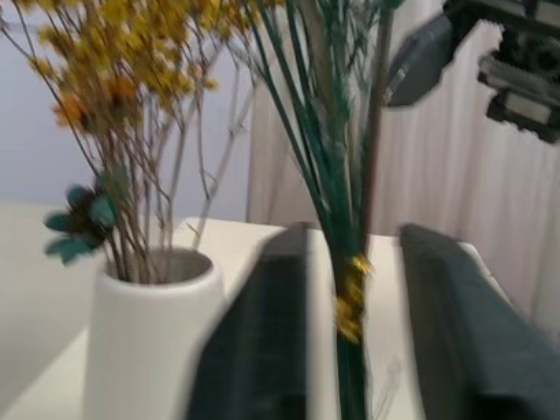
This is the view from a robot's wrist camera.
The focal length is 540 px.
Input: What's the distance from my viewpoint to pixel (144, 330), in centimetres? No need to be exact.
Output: I'd say 22 centimetres.
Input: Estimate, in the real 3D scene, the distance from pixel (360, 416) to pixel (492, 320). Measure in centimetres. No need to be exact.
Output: 4 centimetres
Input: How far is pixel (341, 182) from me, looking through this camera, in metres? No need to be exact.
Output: Depth: 0.09 metres.
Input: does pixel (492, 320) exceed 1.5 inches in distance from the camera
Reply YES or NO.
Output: YES.
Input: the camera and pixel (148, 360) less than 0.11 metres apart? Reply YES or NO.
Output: NO.
